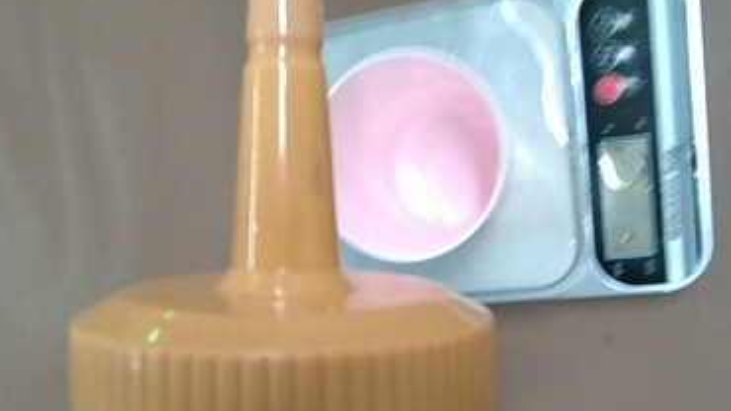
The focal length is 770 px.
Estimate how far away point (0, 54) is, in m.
0.487
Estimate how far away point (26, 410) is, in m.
0.515
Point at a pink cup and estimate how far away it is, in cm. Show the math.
Position in the image: (413, 117)
Endpoints: (412, 51), (426, 260)
Span in pixels = √((426 - 412)² + (260 - 51)²) = 209 px
Actual span ≈ 8.5 cm
Distance from the camera = focal length · actual span / span in pixels = 770 · 8.5 / 209 = 31.3 cm
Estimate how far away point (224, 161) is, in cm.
44.4
